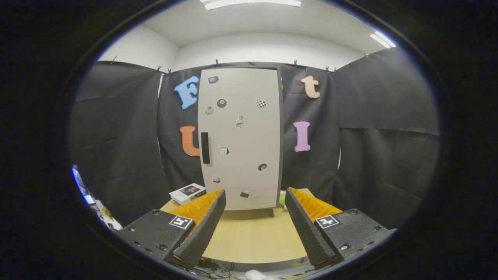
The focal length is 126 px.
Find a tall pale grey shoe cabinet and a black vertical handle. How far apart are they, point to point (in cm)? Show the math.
Tall pale grey shoe cabinet: pixel (241, 136), depth ≈ 50.5 cm
Black vertical handle: pixel (205, 147), depth ≈ 49.0 cm
Offset across the image ≈ 15.7 cm
Depth offset = 50.5 − 49.0 = 1.5 cm
Distance = √(offset across the image² + depth offset²) = √(15.7² + 1.5²) = 15.8 cm
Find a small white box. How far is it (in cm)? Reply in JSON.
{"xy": [188, 192], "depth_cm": 73.9}
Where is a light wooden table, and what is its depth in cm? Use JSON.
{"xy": [252, 233], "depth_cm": 49.3}
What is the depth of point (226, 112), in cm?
48.7
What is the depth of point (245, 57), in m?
1.02
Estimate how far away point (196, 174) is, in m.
1.02
